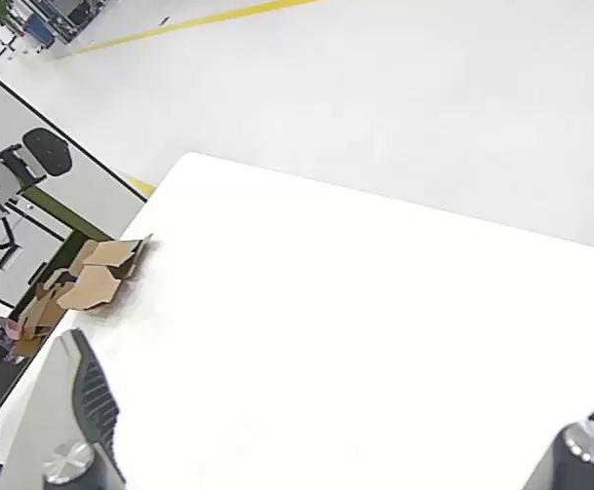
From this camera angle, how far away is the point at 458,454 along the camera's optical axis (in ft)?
1.05

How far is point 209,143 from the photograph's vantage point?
261.9 cm

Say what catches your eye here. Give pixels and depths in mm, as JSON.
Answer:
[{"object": "carton", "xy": [99, 273], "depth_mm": 786}]

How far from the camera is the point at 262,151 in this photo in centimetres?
227.1

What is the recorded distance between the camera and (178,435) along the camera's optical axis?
1.704 ft

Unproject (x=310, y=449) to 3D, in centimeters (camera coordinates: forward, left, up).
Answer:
(40.3, -0.9, -18.4)

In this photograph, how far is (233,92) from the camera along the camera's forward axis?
2821 millimetres

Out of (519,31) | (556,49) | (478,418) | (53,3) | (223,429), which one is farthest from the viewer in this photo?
(53,3)

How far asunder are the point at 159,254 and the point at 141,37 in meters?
4.48

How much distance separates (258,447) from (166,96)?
328.7 cm

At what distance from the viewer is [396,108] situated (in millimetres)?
1885

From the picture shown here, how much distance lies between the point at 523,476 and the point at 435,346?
0.13m

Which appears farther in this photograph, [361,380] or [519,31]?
[519,31]

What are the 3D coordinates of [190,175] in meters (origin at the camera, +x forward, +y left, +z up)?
(0.867, 0.192, 0.124)

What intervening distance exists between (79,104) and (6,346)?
3658 mm

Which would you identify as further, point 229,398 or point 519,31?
point 519,31

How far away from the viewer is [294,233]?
0.59 m

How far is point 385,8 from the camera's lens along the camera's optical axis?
243.0cm
